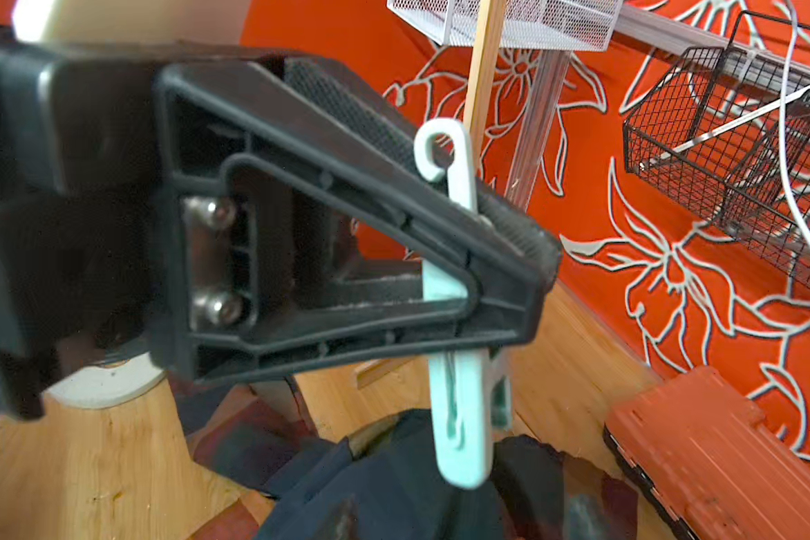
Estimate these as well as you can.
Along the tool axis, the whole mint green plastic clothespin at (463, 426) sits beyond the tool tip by 14 mm.
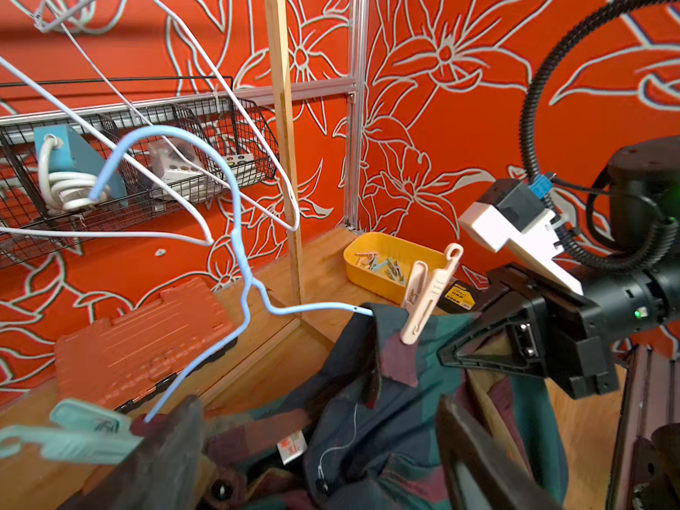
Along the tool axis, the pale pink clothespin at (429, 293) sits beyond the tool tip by 108 mm.
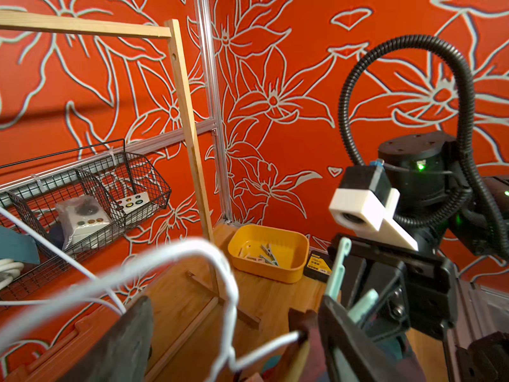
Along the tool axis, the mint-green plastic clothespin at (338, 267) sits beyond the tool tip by 73 mm.
